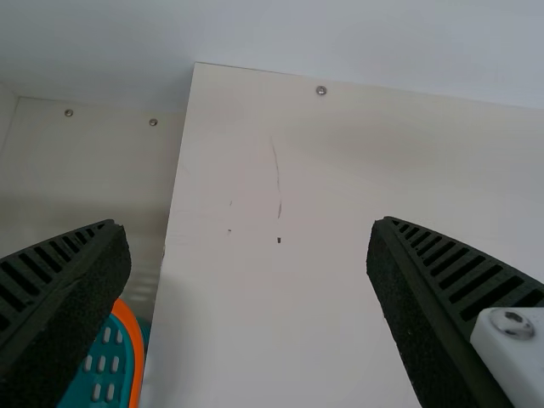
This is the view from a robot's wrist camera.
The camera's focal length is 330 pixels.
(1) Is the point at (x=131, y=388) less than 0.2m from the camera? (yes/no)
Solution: No.
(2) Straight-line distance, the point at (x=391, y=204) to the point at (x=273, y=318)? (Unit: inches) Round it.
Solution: 8in.
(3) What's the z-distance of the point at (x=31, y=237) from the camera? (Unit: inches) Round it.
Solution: 19in.
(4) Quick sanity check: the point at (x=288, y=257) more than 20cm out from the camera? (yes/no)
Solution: Yes.
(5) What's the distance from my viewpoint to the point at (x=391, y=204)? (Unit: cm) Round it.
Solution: 41cm.
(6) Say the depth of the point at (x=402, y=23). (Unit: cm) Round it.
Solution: 35cm.
